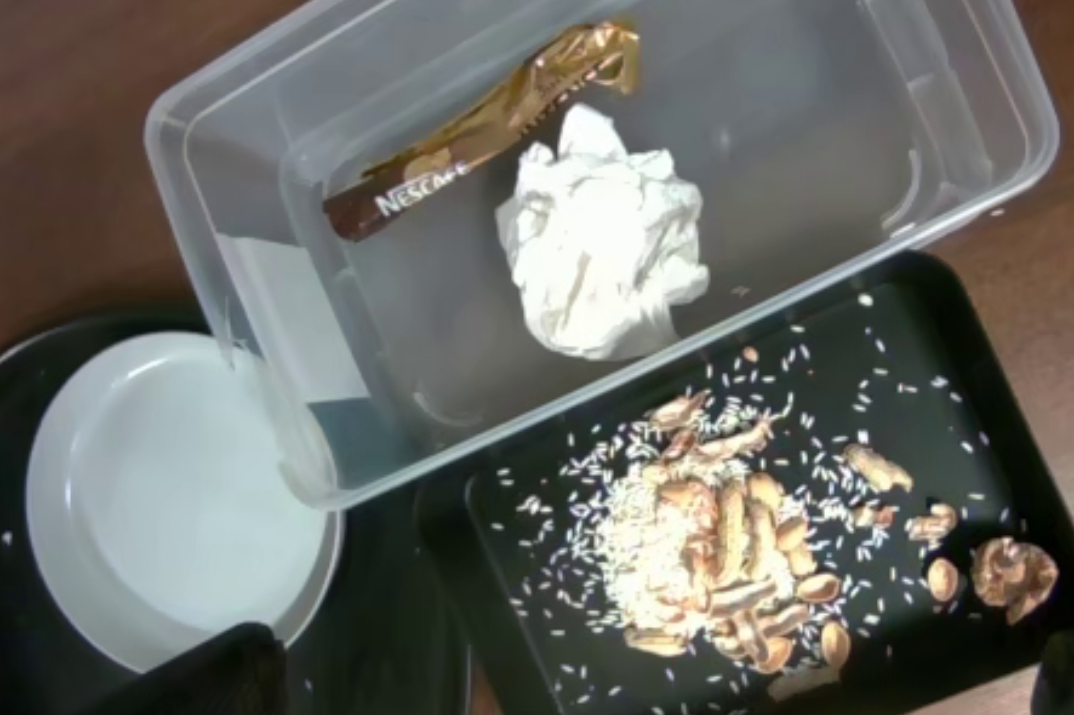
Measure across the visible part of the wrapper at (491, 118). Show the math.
True size ≈ 17.2 cm
Endpoints: (326, 209), (639, 38)
Size in the image = √((639 - 326)² + (209 - 38)²) = 357 px
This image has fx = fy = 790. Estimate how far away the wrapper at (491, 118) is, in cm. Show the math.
Distance from the camera = focal length · true size / size in the image = 790 · 17.2 / 357 = 38.1 cm
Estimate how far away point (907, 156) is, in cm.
37.2
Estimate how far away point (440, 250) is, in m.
0.41
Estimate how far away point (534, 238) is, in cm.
34.9
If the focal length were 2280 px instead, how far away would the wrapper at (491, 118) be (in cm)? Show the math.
Distance from the camera = focal length · true size / size in the image = 2280 · 17.2 / 357 = 109.8 cm
